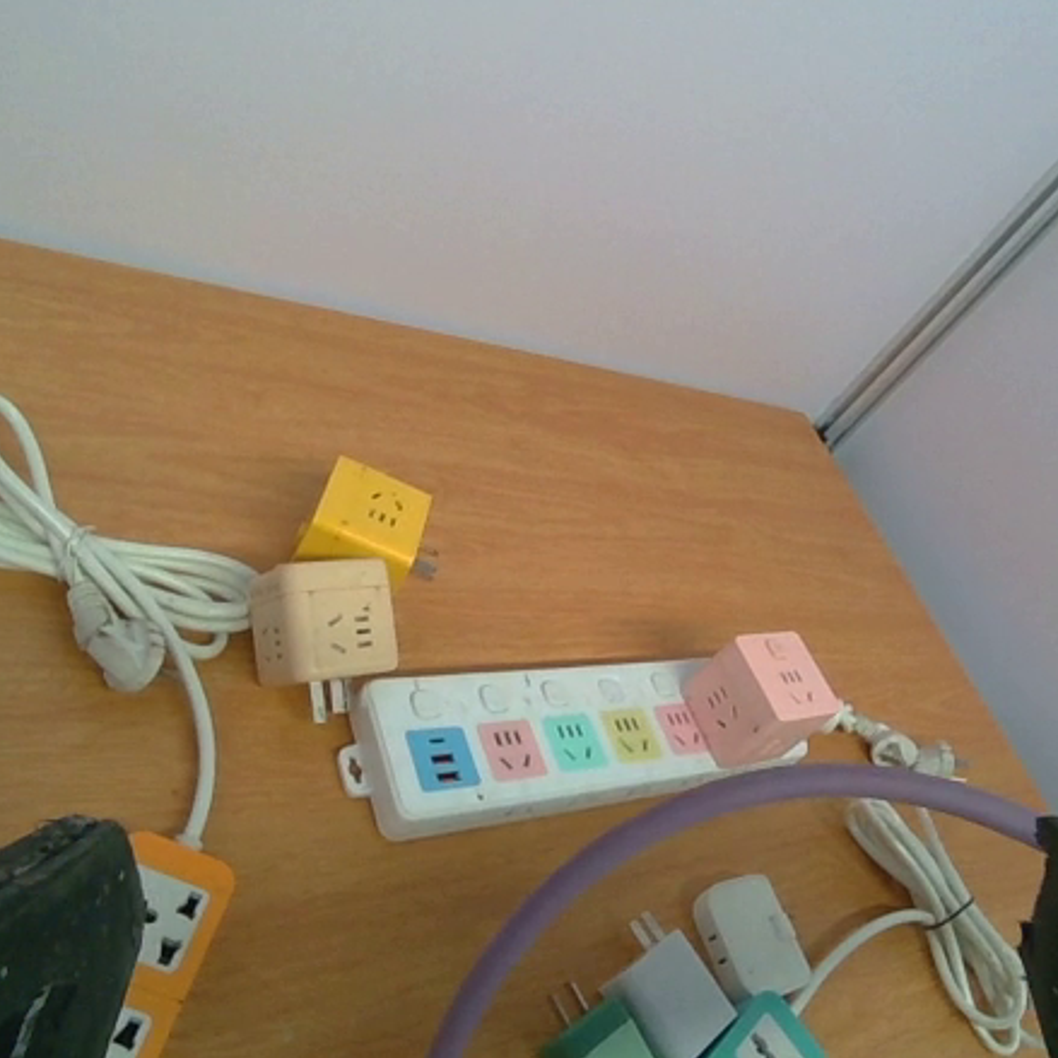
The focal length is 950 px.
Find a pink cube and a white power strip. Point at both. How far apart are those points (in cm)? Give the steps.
Pink cube: at (760, 692), depth ~ 54.4 cm
White power strip: at (531, 753), depth ~ 50.6 cm
Difference across the image ~ 13.3 cm
Depth difference = 54.4 - 50.6 = 3.8 cm
Straight-line distance = sqrt(difference across the image**2 + depth difference**2) = sqrt(13.3**2 + 3.8**2) = 13.8 cm
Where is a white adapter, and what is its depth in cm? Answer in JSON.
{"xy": [668, 1001], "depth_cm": 45.2}
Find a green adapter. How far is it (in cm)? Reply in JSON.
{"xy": [603, 1054], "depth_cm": 42.1}
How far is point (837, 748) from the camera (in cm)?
68.4
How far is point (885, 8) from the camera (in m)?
0.662
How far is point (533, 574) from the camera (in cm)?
64.0
